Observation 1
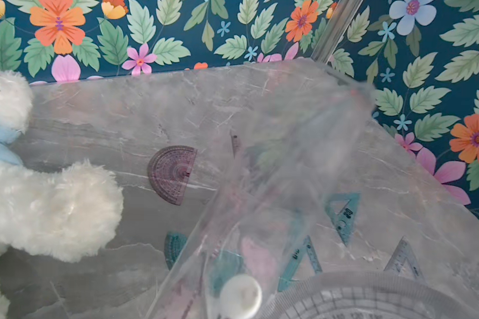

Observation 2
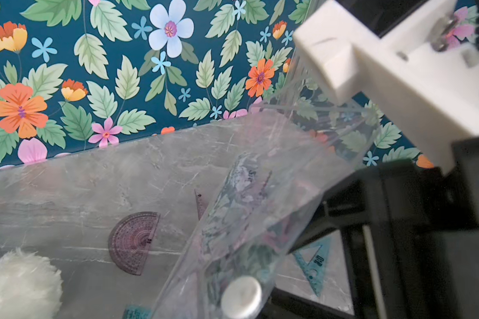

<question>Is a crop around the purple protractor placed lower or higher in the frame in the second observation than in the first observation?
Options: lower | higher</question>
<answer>lower</answer>
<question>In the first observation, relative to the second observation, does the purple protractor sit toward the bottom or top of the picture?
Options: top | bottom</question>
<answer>top</answer>
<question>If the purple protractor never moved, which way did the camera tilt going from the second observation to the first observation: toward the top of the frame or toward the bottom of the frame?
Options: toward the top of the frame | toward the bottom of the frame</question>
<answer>toward the bottom of the frame</answer>
